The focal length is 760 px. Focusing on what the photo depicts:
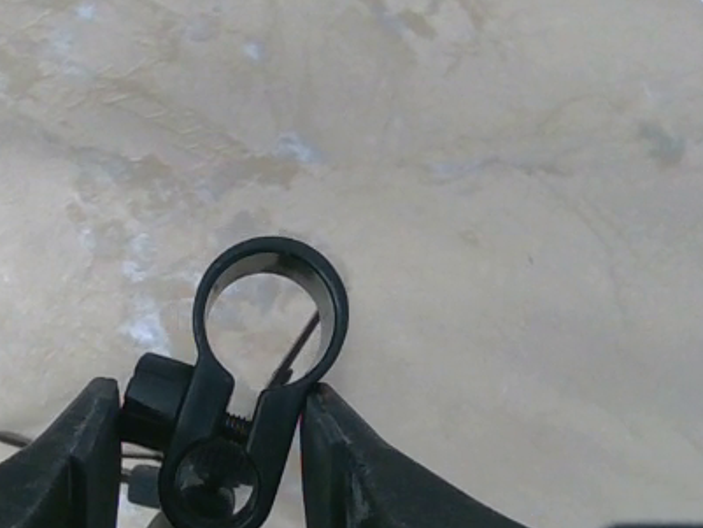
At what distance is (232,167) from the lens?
332mm

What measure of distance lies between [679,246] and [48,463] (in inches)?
12.70

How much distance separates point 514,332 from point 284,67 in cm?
15.2

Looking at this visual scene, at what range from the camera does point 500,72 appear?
35.5 cm

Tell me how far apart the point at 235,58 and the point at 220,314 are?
0.369 feet

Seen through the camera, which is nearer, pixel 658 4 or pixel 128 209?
pixel 128 209

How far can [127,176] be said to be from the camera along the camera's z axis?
1.063ft

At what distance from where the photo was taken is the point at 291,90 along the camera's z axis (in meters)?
0.34

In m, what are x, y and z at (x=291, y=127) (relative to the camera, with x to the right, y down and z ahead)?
(-0.027, -0.059, 0.338)

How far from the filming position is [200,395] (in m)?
0.14

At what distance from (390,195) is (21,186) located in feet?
0.53

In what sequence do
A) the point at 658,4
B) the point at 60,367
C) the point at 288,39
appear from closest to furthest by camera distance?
the point at 60,367
the point at 288,39
the point at 658,4

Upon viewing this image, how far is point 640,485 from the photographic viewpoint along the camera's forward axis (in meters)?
0.34

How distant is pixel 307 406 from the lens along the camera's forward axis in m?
0.14

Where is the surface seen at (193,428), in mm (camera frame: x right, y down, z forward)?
(-29, 30, 134)

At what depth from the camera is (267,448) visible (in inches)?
5.35

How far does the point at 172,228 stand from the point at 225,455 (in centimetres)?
20.6

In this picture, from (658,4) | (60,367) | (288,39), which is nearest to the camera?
(60,367)

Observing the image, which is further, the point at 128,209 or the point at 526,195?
the point at 526,195

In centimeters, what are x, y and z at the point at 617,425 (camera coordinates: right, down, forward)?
(11.2, 7.0, 34.6)

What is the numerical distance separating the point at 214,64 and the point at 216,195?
0.06 metres

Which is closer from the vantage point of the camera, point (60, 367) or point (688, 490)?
point (60, 367)

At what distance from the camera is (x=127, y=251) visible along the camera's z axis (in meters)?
0.32
